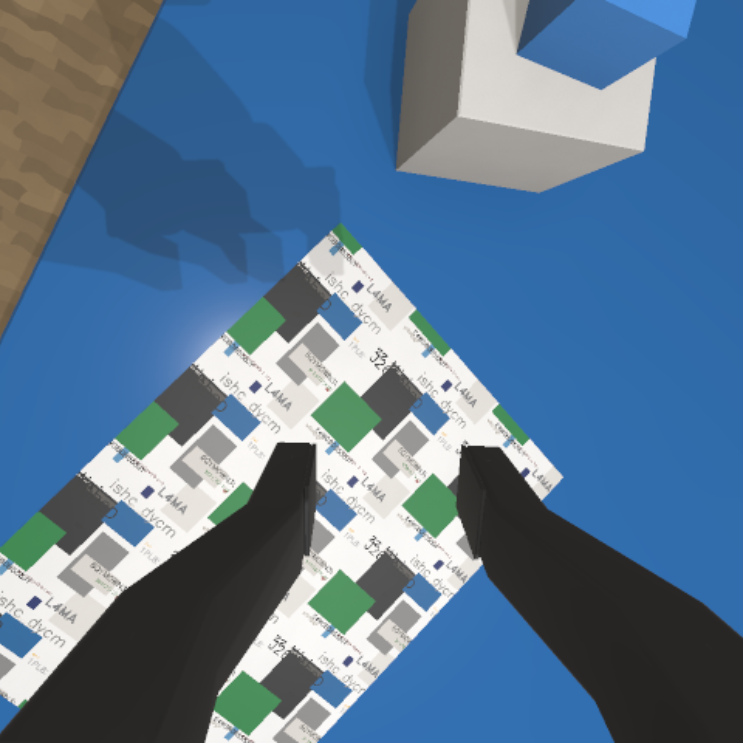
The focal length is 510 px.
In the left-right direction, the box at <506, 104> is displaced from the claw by 5.2 centimetres right.
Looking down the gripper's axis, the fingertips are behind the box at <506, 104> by 10.4 centimetres.
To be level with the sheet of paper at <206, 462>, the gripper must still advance 12.2 centimetres.
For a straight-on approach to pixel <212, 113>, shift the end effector 8.0 centimetres left and 11.6 centimetres up.
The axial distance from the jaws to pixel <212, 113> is 15.7 centimetres.
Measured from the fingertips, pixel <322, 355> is 14.9 centimetres away.
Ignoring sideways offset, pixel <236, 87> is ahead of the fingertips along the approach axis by 16.2 centimetres.
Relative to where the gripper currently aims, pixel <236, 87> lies 6.9 centimetres left and 12.9 centimetres up.
